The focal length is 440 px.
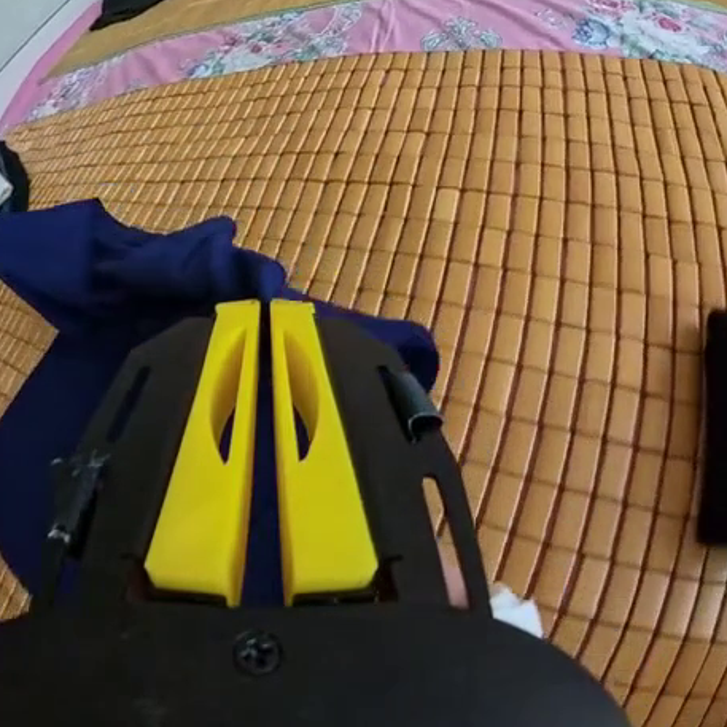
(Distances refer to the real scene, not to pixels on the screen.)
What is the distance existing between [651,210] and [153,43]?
38.16 inches

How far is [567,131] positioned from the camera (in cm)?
38.5

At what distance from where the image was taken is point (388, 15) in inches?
20.64

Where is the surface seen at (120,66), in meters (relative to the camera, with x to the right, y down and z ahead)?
(-0.514, -0.655, 0.733)

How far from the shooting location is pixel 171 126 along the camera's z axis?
559 millimetres

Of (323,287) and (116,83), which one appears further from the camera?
(116,83)

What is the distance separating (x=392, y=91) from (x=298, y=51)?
209 mm

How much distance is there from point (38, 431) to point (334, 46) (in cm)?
63.2

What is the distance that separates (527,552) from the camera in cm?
27.8

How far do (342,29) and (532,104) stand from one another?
33.1 centimetres

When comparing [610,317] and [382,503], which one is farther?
[610,317]

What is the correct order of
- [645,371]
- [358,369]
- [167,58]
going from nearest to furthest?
[358,369] < [645,371] < [167,58]

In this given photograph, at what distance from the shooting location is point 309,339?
0.101 metres

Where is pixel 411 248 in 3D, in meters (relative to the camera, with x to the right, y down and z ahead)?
(0.043, -0.097, 0.379)

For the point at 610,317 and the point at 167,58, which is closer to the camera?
the point at 610,317

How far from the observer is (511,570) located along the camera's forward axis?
0.276m

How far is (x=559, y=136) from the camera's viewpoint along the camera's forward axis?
384 millimetres

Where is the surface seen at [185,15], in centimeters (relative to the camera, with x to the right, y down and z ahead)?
(-36.3, -77.4, 73.5)

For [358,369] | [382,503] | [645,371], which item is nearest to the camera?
[382,503]

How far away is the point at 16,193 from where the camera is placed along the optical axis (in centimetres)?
58.3

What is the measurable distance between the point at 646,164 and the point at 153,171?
1.945ft

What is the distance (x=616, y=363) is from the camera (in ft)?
1.004

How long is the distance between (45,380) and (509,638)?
20.87 inches
